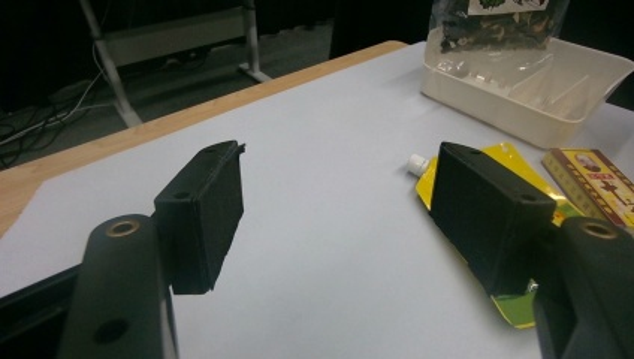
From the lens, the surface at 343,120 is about 17.9 in away.
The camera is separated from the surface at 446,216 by 3.9 in.
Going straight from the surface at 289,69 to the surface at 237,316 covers 80.9 in.
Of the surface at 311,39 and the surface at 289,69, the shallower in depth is the surface at 289,69.
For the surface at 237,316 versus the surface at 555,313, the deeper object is the surface at 237,316.
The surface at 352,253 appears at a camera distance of 11.5 in.
